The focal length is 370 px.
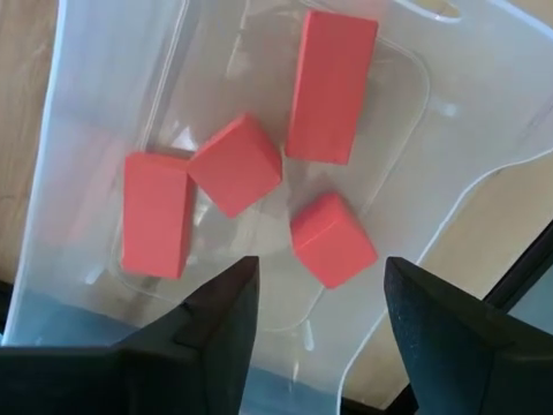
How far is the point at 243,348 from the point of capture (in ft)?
0.28

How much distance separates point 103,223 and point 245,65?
0.368ft

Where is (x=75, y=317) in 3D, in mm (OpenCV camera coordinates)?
(-117, 64, 221)

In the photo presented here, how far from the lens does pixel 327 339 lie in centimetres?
23.9

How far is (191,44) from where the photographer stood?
0.551 ft

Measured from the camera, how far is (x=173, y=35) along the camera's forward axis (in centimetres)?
16.6

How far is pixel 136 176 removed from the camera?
0.17 m

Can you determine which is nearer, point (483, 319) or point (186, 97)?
point (483, 319)

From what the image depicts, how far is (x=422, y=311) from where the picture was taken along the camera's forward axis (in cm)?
8.0

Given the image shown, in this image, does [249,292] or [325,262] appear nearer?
[249,292]

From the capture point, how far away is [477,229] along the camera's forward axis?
209mm

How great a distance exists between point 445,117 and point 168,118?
136 millimetres

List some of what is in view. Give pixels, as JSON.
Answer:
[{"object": "clear bin", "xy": [522, 127]}]

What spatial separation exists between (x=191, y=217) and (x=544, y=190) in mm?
194

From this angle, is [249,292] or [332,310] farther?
[332,310]

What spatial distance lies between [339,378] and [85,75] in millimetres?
234

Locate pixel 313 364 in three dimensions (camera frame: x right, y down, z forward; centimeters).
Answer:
(2.5, 10.5, 24.7)

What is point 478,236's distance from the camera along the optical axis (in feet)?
0.69
